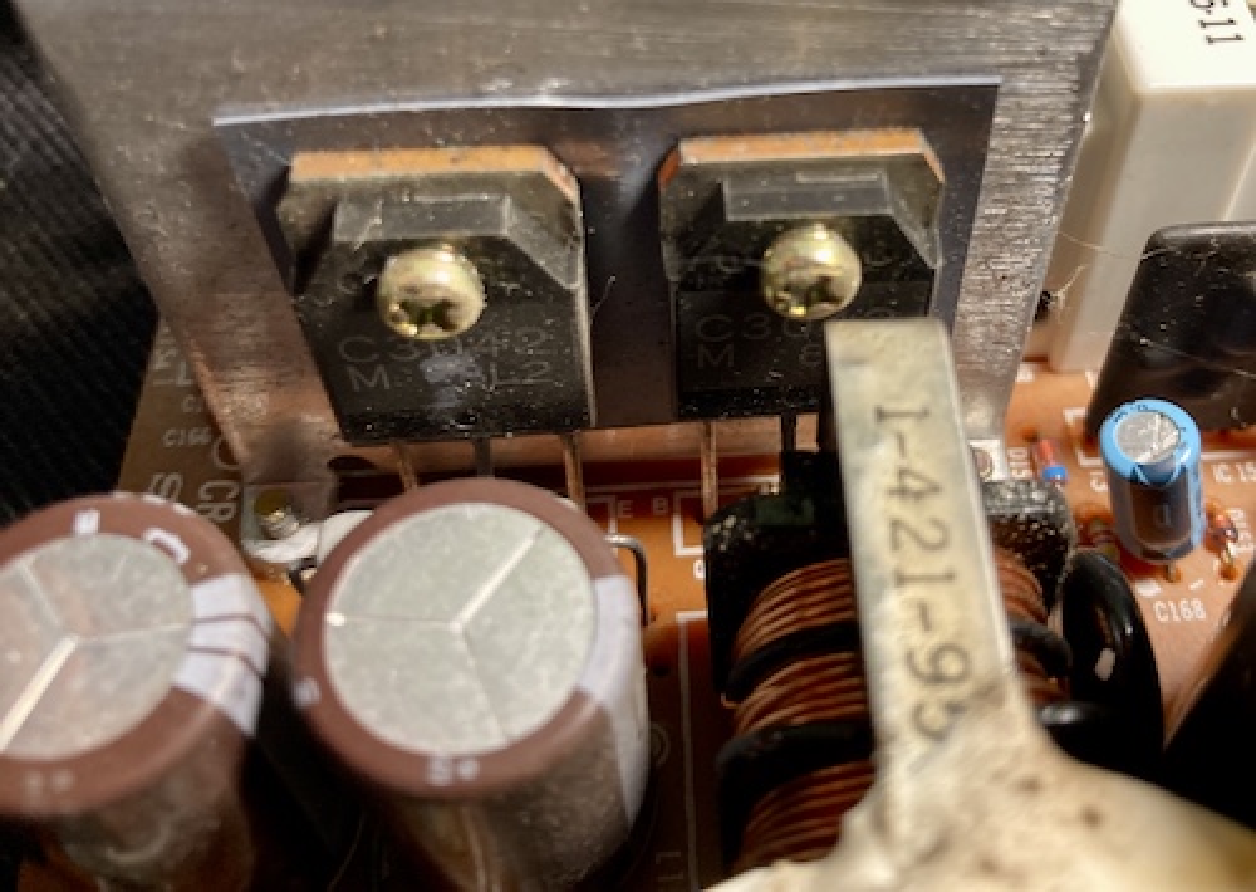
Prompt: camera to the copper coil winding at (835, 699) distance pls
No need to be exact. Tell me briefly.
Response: Depth: 11 cm.

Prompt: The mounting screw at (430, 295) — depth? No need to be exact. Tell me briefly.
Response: Approximately 12 cm.

